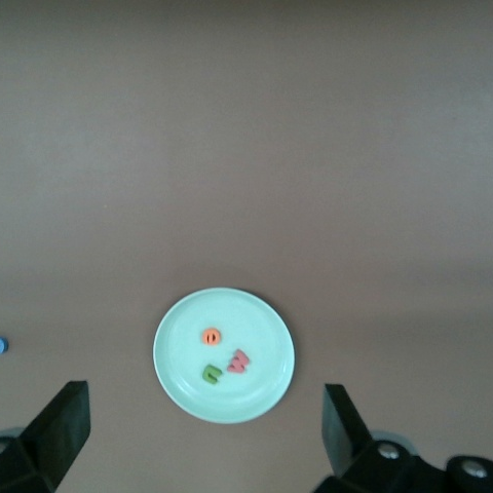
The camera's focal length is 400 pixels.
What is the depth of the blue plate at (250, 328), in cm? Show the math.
Real span: about 19.8 cm
Opposite edges: (153, 355), (294, 355)
Span in pixels = 294 - 153 = 141 px
Distance from the camera = focal length * real span / span in pixels = 400 * 19.8 / 141 = 56.2 cm
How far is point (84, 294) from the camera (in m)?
0.585
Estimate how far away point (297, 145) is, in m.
0.526
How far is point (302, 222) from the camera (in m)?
0.540
